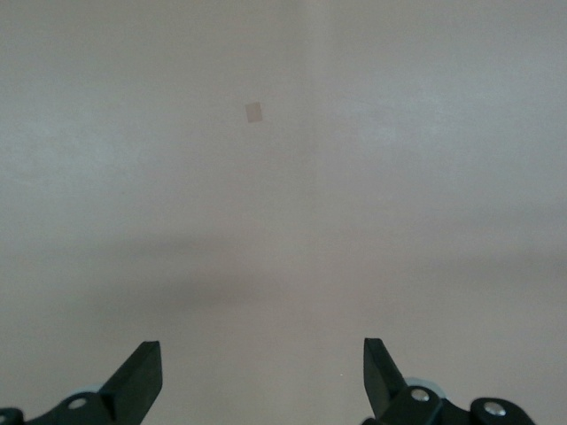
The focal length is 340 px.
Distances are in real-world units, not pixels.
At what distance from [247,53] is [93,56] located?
240 mm

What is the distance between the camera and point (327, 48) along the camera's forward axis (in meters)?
0.525

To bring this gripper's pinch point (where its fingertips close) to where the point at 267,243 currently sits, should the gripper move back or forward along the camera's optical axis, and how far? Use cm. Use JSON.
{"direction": "forward", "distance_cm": 40.7}

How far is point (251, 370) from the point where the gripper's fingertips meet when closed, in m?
0.492

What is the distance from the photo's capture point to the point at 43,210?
565 millimetres

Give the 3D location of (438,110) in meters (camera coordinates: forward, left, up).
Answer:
(0.537, -0.239, 0.167)

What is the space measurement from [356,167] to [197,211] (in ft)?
0.881

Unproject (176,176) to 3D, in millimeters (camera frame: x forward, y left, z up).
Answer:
(556, 178, 64)

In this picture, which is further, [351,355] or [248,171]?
[351,355]

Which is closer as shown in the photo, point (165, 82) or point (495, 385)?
point (165, 82)

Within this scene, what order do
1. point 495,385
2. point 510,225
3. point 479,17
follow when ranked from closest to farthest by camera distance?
point 479,17 → point 510,225 → point 495,385

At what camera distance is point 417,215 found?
56.2 cm

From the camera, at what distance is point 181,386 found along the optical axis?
61.1 cm

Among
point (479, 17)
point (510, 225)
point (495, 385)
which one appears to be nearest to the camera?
point (479, 17)

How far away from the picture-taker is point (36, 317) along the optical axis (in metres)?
0.593

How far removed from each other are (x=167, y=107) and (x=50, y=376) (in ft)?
1.710

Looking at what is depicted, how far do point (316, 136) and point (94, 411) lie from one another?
493 mm

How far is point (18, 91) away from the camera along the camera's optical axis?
538 millimetres

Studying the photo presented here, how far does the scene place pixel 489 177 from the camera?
55.2 cm

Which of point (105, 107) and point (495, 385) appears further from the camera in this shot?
point (495, 385)

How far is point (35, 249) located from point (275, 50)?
0.514m

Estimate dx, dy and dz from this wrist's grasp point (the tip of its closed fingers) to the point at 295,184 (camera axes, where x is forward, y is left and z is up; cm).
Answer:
(39.2, -2.5, 11.4)

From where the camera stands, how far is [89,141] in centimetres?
54.8

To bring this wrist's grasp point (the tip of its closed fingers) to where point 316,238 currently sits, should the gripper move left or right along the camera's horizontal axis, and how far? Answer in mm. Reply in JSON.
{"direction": "right", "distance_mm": 61}

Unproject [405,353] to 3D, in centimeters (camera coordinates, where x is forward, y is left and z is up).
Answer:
(60.0, -20.9, -24.1)

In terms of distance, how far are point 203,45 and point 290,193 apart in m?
0.265

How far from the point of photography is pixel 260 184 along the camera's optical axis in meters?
0.557
